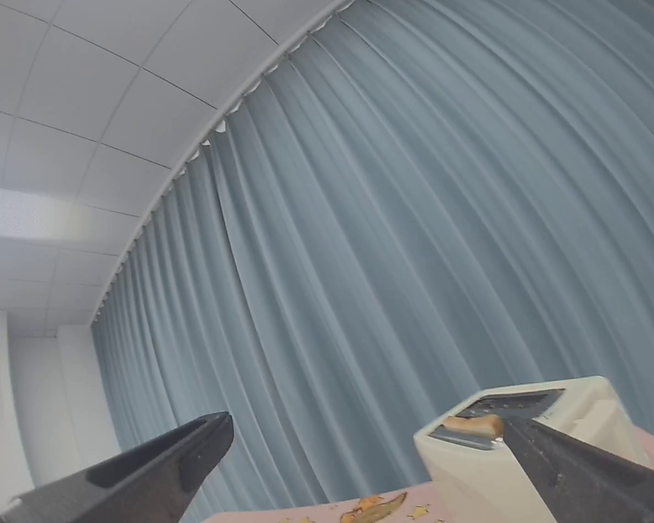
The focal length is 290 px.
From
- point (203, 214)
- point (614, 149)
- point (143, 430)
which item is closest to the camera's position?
point (614, 149)

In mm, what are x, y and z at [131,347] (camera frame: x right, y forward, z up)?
(-1880, 2423, -775)

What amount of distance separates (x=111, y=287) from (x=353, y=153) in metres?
3.156

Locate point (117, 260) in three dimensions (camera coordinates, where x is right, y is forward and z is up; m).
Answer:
(-2.176, 2.685, 0.034)

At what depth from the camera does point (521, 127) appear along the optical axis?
33.42 inches

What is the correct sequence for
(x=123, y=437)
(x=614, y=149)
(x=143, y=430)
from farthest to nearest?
(x=123, y=437)
(x=143, y=430)
(x=614, y=149)

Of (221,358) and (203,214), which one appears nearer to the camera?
(221,358)

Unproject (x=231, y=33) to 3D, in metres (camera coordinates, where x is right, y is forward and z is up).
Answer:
(-0.610, 1.438, 1.352)

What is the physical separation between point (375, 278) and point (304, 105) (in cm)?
105.8

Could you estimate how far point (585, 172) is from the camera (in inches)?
28.10

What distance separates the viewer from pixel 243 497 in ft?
4.682

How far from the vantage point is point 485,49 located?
37.35 inches

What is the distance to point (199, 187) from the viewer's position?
1950mm

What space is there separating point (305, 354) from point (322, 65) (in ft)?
5.042

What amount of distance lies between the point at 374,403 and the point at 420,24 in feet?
5.801

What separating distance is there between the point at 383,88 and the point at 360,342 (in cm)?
114.8

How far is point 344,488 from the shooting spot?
1.040 metres

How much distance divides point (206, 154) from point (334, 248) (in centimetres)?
136.1

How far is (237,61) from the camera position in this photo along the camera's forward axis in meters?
1.618

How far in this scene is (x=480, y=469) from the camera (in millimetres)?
170

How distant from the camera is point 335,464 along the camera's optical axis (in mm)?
1089

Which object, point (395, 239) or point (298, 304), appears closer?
point (395, 239)

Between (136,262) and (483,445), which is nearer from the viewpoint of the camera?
(483,445)
